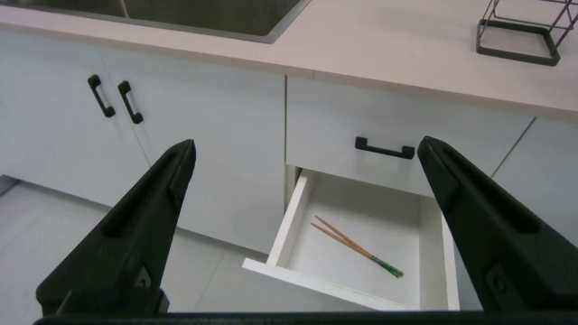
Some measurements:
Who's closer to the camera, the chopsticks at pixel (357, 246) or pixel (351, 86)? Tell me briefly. Pixel (351, 86) is closer.
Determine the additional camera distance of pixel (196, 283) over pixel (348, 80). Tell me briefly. I'd say 513mm.
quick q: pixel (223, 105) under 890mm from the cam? yes
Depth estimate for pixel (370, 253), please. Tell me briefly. Maybe 692mm.
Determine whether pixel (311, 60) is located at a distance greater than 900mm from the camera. no
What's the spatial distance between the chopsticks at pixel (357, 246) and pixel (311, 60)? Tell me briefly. 437mm
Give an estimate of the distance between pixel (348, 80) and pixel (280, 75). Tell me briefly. Straight line: 114mm.
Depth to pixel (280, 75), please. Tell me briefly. About 493mm.
